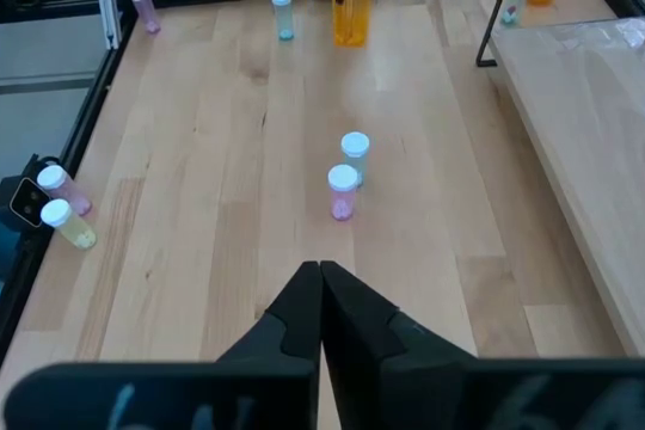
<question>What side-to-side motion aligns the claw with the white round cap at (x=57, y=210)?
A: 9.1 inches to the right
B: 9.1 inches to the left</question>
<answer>B</answer>
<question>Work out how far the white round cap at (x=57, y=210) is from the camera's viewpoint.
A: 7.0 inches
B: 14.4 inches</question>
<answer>B</answer>
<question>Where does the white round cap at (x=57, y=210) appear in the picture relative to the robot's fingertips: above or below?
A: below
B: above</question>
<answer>B</answer>
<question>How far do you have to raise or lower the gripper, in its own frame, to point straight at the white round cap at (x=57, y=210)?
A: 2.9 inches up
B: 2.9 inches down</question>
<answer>B</answer>
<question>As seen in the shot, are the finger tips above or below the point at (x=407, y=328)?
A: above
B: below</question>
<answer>A</answer>
